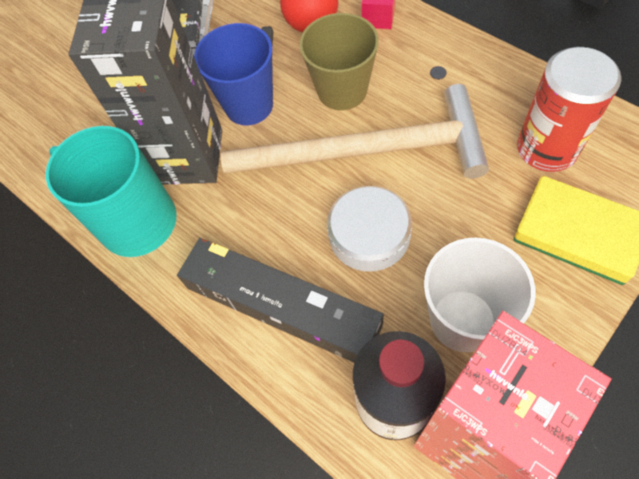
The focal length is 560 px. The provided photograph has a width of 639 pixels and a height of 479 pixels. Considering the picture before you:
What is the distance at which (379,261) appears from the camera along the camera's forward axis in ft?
1.806

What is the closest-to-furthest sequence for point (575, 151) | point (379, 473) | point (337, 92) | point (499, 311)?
point (379, 473)
point (499, 311)
point (575, 151)
point (337, 92)

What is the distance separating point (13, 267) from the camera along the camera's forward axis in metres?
1.391

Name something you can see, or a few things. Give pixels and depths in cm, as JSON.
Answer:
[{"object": "coin", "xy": [438, 73], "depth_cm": 67.8}, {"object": "sponge", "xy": [581, 230], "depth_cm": 54.9}, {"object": "bottle", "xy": [397, 384], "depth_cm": 38.2}, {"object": "box", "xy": [280, 299], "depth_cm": 52.9}]

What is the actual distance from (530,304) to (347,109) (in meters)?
0.327

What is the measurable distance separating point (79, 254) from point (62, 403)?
1.186 ft

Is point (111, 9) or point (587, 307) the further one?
point (587, 307)

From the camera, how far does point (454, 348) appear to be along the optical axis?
1.715 feet

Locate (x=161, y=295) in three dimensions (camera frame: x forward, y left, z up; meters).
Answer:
(0.583, 0.163, -0.058)

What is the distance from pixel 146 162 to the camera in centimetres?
54.6

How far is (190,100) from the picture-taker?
0.547m

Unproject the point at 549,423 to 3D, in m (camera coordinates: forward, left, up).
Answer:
(0.305, -0.125, -0.100)

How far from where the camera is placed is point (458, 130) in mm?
614

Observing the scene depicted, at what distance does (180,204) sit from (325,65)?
24.0cm

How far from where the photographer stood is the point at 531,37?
5.162ft

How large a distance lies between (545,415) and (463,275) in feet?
0.757

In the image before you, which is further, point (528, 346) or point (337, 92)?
point (337, 92)

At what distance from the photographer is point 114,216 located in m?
0.530
